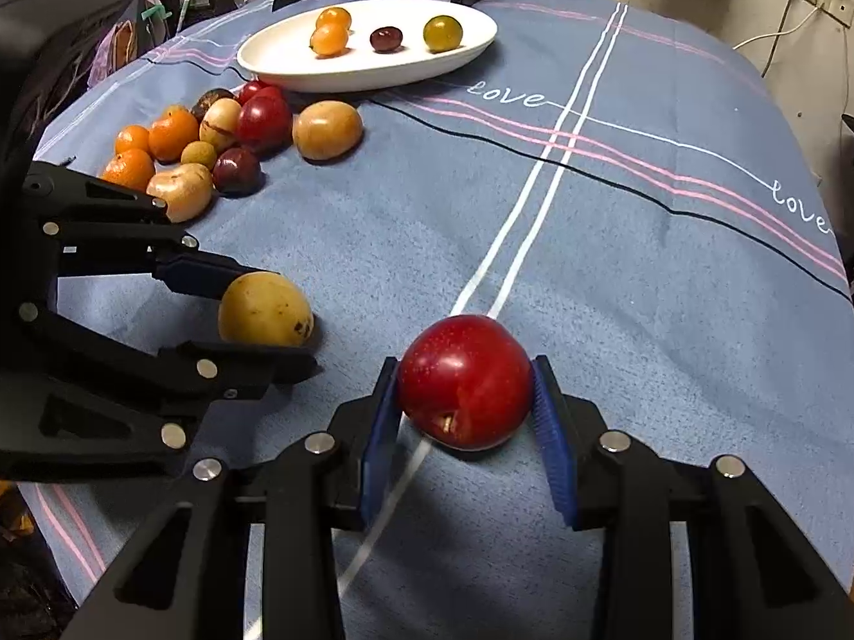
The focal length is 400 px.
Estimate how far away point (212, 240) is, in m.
0.18
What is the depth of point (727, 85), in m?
0.34
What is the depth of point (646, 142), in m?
0.25
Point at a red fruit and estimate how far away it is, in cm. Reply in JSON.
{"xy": [466, 383], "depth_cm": 9.5}
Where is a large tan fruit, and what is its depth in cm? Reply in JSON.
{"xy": [328, 129], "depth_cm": 21.8}
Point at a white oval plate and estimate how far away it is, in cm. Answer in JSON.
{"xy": [371, 70], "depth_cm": 24.7}
